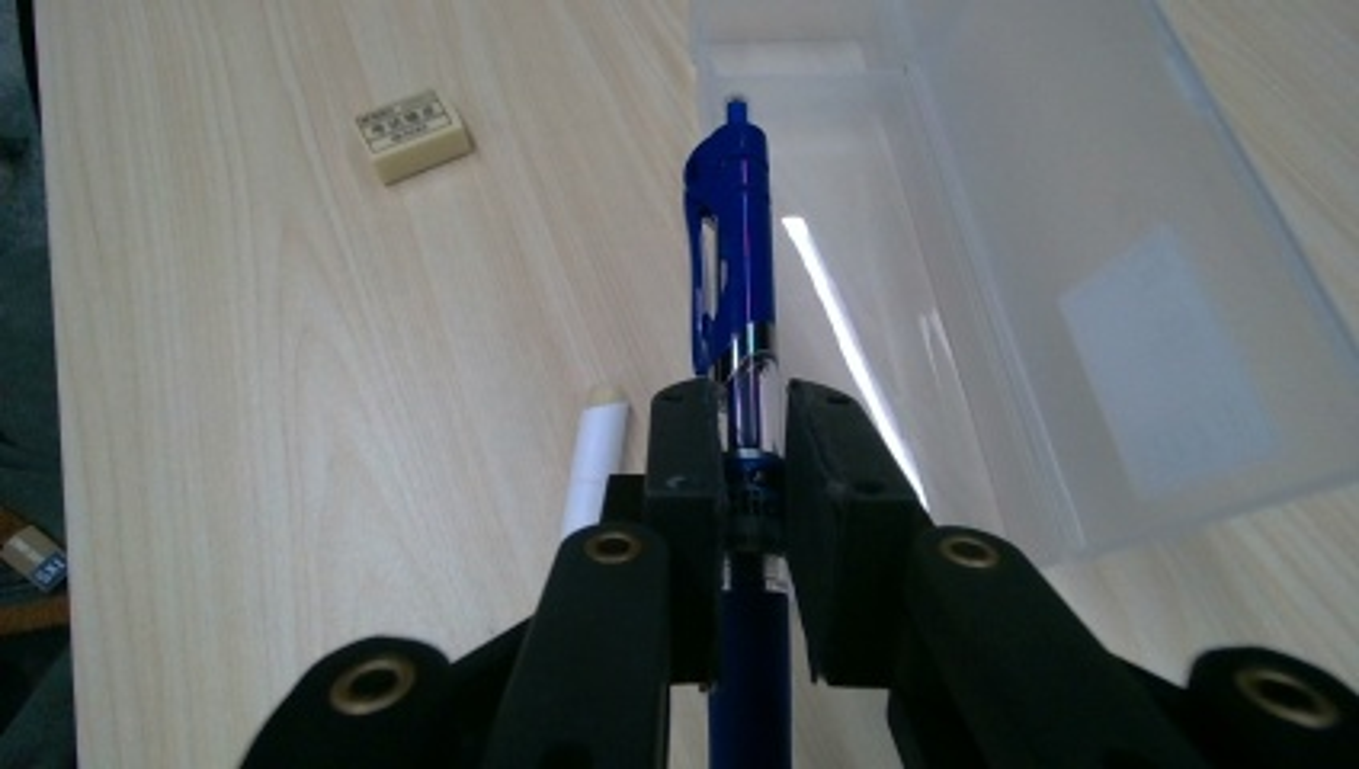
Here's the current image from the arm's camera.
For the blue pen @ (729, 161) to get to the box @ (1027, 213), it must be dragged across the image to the right.
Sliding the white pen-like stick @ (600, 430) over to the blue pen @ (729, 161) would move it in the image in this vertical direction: up.
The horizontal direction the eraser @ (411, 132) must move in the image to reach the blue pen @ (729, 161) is right.
